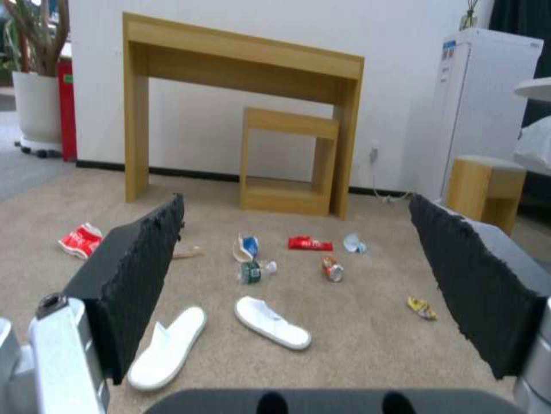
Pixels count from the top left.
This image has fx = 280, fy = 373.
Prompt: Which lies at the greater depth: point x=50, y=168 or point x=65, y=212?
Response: point x=50, y=168

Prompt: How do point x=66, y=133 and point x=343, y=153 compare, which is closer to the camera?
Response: point x=343, y=153

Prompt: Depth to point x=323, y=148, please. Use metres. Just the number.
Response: 1.9

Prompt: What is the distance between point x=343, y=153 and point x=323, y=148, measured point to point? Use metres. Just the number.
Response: 0.2

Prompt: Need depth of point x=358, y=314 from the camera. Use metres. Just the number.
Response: 1.0

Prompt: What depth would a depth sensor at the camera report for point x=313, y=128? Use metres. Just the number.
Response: 1.7

